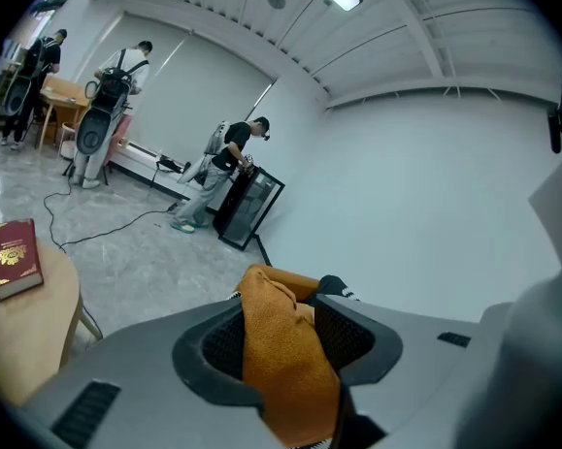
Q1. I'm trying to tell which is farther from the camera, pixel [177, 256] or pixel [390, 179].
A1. Pixel [177, 256]

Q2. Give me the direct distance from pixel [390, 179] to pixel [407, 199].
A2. ~0.24 m

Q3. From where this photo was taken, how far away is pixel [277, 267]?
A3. ~1.77 m

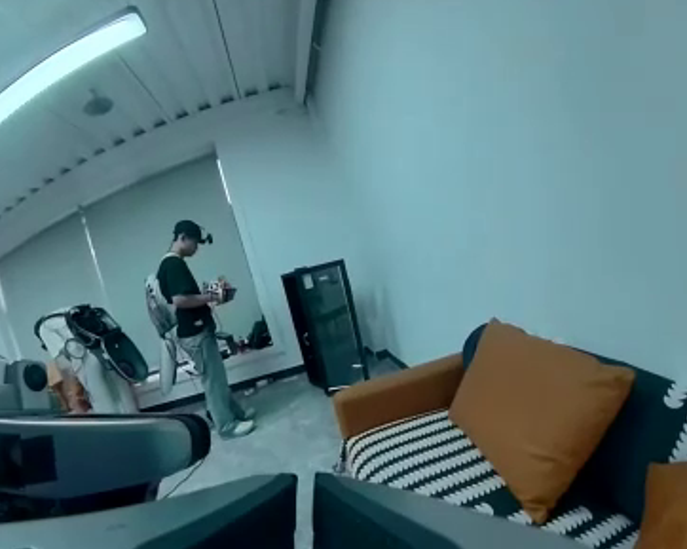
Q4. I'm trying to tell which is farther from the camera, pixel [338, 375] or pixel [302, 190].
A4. Pixel [302, 190]

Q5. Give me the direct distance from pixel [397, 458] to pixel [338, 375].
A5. ~1.41 m

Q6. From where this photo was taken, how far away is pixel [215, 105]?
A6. ~2.69 m

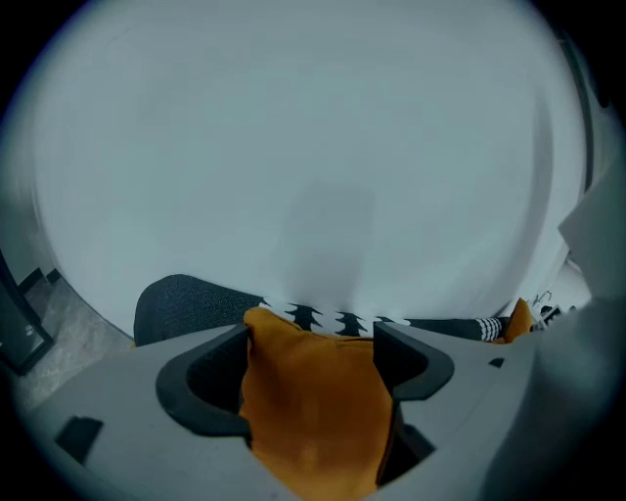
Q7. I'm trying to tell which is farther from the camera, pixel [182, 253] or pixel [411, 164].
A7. Pixel [182, 253]

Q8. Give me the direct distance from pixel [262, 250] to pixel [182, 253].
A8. ~0.12 m

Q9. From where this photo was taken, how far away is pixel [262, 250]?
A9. ~0.17 m

